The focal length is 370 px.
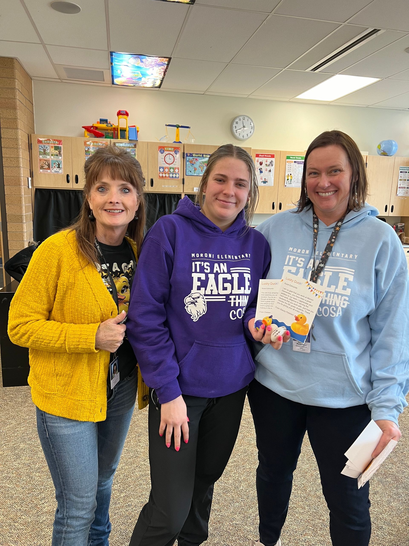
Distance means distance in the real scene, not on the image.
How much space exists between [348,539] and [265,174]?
4435 millimetres

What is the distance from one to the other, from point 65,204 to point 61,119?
1.15 m

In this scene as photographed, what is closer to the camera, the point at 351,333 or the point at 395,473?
the point at 351,333

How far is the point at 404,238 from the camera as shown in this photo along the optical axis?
5.85 m

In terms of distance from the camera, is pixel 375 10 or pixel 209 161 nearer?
pixel 209 161

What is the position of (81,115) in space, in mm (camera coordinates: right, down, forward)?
(-1592, -2038, 4723)

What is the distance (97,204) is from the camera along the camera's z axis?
4.00 ft

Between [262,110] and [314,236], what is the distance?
4.54m

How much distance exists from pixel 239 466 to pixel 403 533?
0.88 meters

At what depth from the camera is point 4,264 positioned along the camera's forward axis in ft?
13.7

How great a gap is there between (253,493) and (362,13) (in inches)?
137

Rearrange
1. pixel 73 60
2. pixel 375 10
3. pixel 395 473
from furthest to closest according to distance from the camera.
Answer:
pixel 73 60
pixel 375 10
pixel 395 473

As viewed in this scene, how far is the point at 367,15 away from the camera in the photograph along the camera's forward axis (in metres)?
2.89

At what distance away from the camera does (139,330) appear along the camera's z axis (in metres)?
1.14

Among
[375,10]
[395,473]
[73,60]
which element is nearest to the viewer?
[395,473]

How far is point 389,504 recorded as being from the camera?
1.96m

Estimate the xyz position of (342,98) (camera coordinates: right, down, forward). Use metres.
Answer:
(1.93, -2.44, 5.11)

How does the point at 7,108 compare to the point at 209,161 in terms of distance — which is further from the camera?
the point at 7,108

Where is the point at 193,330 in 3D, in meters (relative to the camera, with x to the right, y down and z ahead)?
(-0.03, 0.19, 1.20)

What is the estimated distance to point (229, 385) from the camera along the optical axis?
1.24m

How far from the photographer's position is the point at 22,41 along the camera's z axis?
340 cm

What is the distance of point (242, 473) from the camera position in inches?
84.9

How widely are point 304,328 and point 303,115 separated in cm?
510
